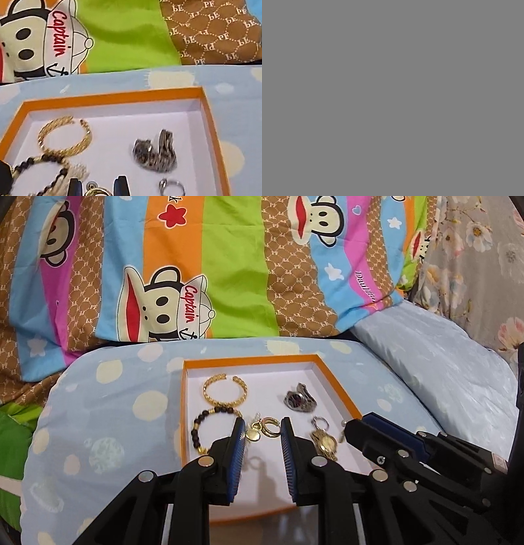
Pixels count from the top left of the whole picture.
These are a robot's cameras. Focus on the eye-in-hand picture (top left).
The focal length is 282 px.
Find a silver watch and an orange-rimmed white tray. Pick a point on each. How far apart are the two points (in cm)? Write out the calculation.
Silver watch: at (153, 154), depth ~ 24.7 cm
Orange-rimmed white tray: at (218, 170), depth ~ 21.1 cm
Gap across the image ~ 4.9 cm
Depth gap = 24.7 - 21.1 = 3.6 cm
Distance = sqrt(gap across the image**2 + depth gap**2) = sqrt(4.9**2 + 3.6**2) = 6.1 cm
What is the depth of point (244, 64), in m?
0.369
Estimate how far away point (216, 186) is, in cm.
21.5
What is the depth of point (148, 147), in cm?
25.0
